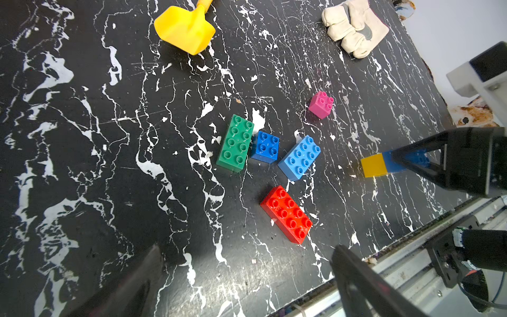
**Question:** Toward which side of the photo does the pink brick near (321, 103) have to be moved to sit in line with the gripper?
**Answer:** left

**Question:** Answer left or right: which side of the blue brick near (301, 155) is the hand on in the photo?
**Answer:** left

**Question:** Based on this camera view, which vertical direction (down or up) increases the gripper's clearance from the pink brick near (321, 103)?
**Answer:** down

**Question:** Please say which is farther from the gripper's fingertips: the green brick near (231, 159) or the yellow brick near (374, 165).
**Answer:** yellow brick

